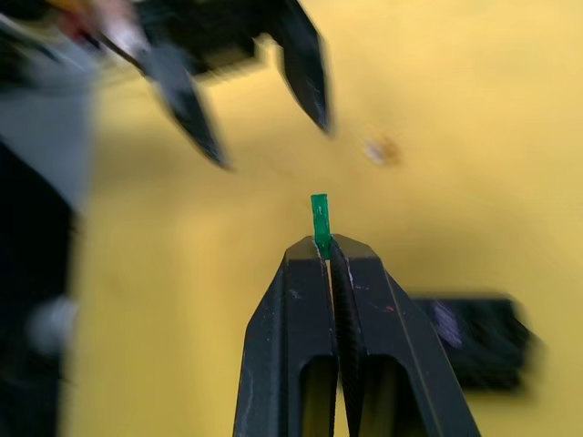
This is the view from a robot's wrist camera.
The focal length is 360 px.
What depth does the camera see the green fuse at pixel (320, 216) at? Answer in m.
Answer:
0.102m or so.
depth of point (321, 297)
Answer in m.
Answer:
About 0.067m from the camera.
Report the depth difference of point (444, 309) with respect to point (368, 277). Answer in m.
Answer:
Something like 0.099m.
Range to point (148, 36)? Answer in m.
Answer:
That's 0.143m.
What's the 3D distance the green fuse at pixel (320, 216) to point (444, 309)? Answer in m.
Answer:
Looks like 0.105m.
